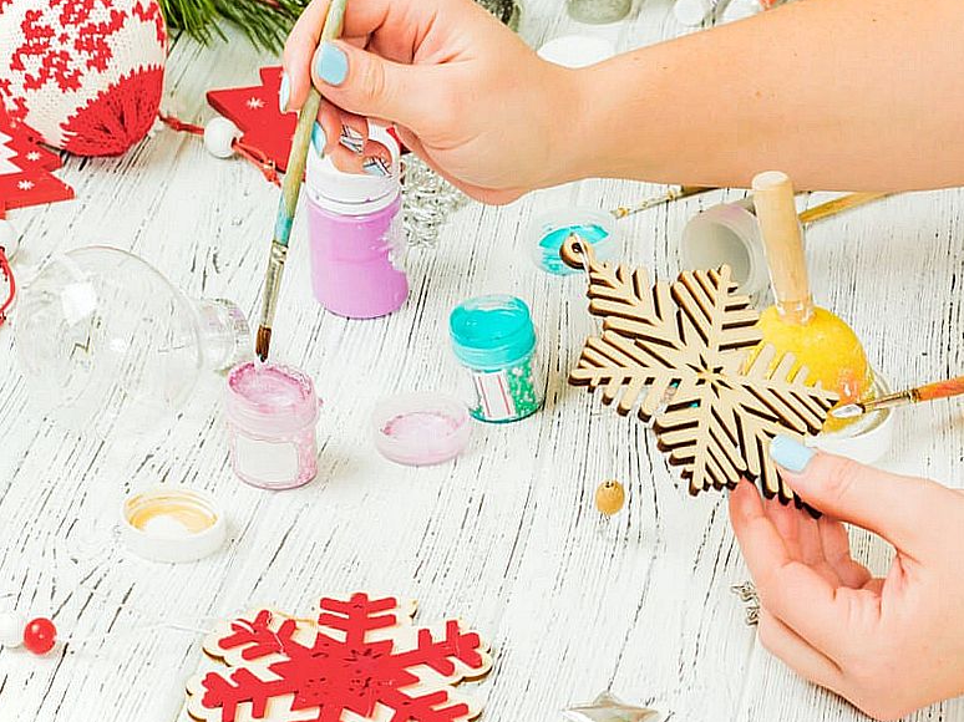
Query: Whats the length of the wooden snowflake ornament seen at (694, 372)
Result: approx. 0.11 meters
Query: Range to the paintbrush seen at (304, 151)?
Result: approx. 0.80 meters
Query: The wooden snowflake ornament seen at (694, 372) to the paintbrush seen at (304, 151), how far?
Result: approx. 0.15 meters
